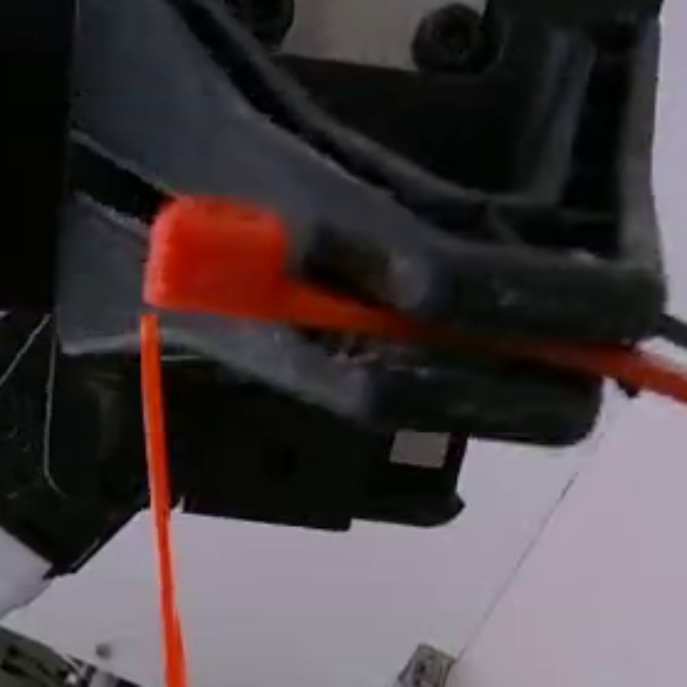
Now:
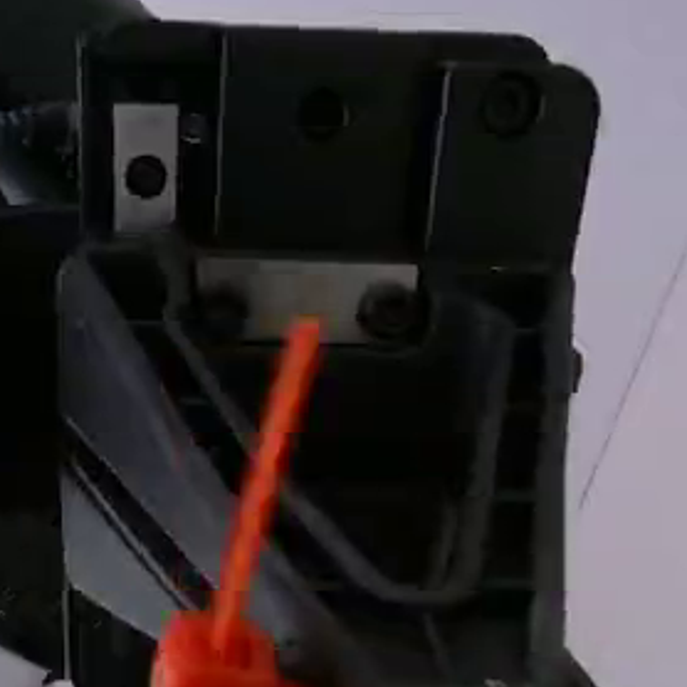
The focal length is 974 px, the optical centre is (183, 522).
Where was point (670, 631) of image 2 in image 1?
[633, 634]
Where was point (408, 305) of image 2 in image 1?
moved
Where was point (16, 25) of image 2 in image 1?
out of view
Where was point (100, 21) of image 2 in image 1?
out of view
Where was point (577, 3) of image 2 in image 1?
out of view
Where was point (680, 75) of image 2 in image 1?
out of view
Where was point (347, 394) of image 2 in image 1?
moved
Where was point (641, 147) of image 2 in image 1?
out of view
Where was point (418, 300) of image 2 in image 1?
moved
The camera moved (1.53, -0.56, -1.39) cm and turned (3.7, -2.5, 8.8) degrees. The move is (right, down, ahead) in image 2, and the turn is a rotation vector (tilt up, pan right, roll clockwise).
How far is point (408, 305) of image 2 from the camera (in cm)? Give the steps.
Match in image 1: it moved, so can't triangulate
Estimated depth ≈ 12.3 cm
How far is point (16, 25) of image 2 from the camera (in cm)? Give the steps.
Match in image 1: out of view, so can't triangulate
Estimated depth ≈ 18.5 cm
